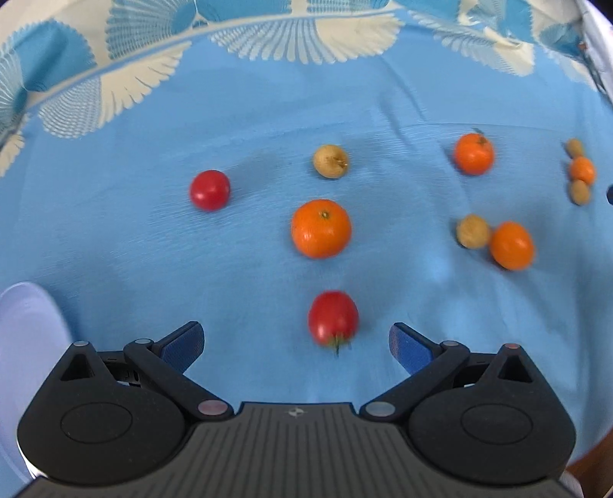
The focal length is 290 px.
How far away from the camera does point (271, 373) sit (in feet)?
0.533

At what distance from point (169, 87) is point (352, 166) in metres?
0.233

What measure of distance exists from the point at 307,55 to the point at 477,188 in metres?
0.229

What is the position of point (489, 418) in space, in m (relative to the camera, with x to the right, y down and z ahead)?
(0.045, 0.038, 0.048)

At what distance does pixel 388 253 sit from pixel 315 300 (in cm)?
6.1

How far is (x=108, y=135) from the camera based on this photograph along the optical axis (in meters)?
0.244

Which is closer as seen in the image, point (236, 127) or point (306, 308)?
point (306, 308)

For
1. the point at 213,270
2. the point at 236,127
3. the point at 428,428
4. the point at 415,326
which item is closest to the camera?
the point at 428,428

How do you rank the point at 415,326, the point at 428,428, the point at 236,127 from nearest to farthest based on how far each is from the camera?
the point at 428,428, the point at 415,326, the point at 236,127

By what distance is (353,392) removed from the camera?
0.505 ft

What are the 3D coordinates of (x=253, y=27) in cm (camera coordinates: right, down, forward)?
(-6.0, -30.4, 28.5)

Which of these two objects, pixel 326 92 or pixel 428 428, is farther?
pixel 326 92

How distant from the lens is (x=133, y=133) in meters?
0.241

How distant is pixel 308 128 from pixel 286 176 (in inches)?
2.12

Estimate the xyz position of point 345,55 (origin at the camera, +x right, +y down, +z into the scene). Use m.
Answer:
(0.053, -0.230, 0.264)

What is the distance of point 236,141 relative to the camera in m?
0.226

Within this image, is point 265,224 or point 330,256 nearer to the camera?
point 330,256

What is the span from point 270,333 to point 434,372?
0.376ft

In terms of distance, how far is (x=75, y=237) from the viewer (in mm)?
204

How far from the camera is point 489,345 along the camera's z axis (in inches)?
6.15

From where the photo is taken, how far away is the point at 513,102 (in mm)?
244

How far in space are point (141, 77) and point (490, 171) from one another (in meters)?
0.411

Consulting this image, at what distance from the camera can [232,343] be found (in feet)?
0.559
